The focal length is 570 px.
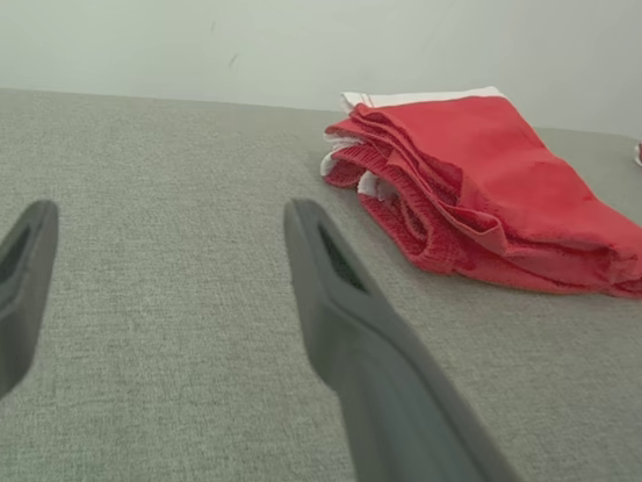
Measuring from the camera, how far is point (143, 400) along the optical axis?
0.210 m

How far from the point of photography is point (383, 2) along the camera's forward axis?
26.25 inches

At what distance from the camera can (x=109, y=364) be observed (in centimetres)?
21.5

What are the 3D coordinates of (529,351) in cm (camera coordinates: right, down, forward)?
(9.4, 5.0, 30.7)

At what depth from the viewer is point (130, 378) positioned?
0.703ft

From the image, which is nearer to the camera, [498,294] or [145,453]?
[145,453]

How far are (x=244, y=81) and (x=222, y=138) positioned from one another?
28.3 centimetres

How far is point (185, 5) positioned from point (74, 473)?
51.9cm

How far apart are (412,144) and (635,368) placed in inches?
5.85

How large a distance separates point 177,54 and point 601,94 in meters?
0.588

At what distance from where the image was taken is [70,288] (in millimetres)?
235

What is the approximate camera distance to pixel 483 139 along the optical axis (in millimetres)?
371

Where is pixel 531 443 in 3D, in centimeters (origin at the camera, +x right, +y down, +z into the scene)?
(7.9, 7.8, 26.2)

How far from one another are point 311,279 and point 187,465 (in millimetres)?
133

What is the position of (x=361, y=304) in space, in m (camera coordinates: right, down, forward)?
(0.005, 0.009, 0.087)

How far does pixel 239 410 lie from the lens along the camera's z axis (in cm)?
22.2

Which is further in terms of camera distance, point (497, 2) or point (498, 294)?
point (497, 2)

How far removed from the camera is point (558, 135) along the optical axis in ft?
2.168

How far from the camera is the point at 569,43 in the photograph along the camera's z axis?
794mm

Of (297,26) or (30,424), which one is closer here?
(30,424)

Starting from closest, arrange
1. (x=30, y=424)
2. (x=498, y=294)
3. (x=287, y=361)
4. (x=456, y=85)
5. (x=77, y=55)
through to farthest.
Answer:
(x=30, y=424)
(x=287, y=361)
(x=498, y=294)
(x=77, y=55)
(x=456, y=85)

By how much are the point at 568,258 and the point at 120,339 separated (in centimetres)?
22.8

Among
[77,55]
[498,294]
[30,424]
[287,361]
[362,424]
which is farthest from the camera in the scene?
[77,55]
